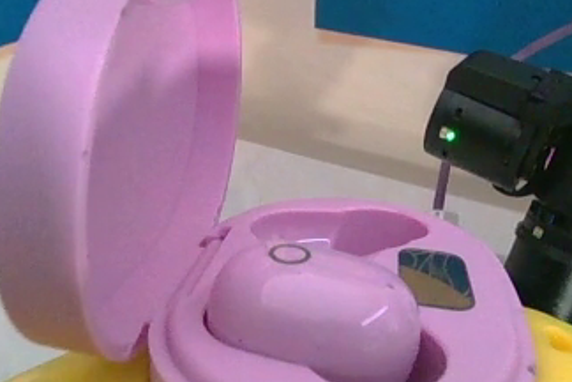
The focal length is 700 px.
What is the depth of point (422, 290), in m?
0.078
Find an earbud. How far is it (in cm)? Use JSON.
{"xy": [316, 306], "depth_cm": 6.4}
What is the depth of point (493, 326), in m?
0.072
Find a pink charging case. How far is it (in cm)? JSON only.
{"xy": [112, 244], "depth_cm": 7.6}
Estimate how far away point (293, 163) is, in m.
0.775
